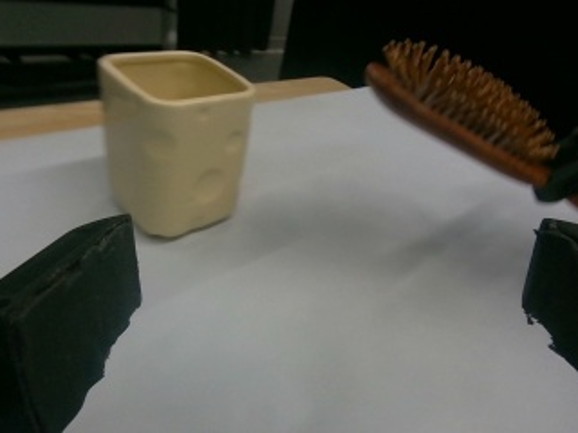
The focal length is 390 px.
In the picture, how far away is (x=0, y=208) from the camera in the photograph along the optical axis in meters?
0.28

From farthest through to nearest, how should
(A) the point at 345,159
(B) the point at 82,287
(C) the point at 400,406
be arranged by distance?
(A) the point at 345,159, (C) the point at 400,406, (B) the point at 82,287

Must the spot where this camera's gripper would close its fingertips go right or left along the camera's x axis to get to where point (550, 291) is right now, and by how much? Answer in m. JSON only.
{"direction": "right", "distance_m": 0.043}

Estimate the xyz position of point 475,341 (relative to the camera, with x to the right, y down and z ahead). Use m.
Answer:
(0.136, 0.091, 0.282)

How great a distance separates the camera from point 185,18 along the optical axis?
211.5 centimetres

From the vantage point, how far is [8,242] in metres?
0.26

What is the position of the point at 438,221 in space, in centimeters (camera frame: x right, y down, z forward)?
(15.2, 0.5, 39.7)

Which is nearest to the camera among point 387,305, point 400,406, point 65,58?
point 400,406

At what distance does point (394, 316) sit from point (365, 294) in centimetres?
2.6

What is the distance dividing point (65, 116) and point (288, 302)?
332 mm

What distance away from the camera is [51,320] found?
0.06 meters

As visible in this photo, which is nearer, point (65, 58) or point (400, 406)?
point (400, 406)

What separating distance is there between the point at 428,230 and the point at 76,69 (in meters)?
2.01

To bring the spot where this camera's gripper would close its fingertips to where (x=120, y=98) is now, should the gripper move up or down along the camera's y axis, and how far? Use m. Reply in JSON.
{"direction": "up", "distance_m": 0.079}

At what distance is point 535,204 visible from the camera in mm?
476

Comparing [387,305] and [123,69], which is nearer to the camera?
[123,69]

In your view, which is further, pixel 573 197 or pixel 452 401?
pixel 573 197

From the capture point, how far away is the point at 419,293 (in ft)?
1.01

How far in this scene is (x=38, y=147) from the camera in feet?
1.14

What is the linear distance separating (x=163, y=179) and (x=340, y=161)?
0.803ft

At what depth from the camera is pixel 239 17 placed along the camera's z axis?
7.592 ft

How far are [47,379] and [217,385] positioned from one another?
0.551 feet

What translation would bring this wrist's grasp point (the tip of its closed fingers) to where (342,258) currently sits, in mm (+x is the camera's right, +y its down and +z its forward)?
(32, 28, 207)

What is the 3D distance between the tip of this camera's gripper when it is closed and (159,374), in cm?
15.3

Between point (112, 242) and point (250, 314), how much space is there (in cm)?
18.7

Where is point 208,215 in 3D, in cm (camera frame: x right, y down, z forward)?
(-6.1, -0.1, 29.9)

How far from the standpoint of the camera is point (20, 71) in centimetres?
173.8
